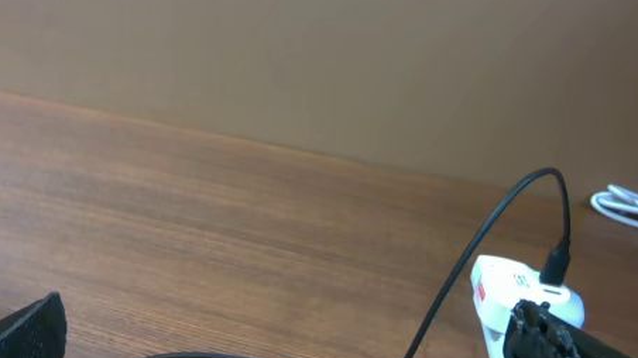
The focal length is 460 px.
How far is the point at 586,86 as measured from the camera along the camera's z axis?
56.1 centimetres

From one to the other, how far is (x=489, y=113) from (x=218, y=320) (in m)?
0.427

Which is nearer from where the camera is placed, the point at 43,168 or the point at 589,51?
the point at 43,168

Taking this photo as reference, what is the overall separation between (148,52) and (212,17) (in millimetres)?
107

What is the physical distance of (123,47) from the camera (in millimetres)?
602

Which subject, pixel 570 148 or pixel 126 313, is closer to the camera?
pixel 126 313

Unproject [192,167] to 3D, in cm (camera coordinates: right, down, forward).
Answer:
(-15.2, -1.5, 54.0)

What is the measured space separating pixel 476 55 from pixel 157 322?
18.05 inches

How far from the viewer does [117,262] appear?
14.62 inches

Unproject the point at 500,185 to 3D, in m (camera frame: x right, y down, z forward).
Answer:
(0.243, 0.008, 0.634)

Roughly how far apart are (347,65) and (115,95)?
337 millimetres

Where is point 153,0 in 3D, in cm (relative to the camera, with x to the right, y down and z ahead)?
(-21.5, -23.2, 56.9)

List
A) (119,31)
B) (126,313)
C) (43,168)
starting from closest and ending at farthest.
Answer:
(126,313)
(43,168)
(119,31)

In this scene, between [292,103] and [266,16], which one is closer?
[266,16]

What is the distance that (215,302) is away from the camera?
13.90 inches

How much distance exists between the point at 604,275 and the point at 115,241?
0.476 metres

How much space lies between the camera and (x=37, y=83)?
0.644 m

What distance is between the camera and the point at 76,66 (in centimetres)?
62.4

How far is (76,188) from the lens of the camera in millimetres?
458

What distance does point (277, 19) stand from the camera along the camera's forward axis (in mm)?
563

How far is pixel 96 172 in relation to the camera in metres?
0.493

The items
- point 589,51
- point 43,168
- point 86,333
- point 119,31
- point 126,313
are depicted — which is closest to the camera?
point 86,333

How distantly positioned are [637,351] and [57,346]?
17.46 inches
